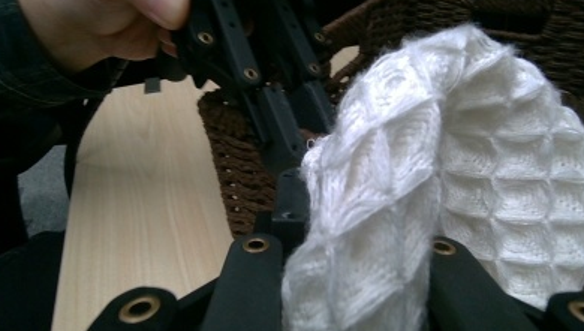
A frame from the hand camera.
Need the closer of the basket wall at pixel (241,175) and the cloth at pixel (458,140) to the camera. the cloth
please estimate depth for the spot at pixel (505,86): roughly 8.0 cm
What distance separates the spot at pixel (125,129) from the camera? roughly 37.8 cm
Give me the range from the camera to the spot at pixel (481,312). roughly 5.4 cm
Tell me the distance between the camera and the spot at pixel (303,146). roughly 14.0 cm
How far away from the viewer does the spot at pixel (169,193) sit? roughly 29.6 cm
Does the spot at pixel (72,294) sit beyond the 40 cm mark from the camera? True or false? false
